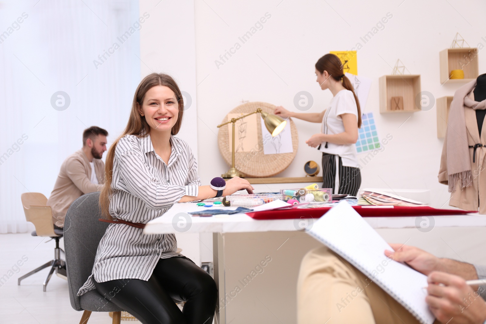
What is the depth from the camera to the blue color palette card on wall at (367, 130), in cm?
315.6
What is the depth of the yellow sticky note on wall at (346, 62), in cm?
315.4
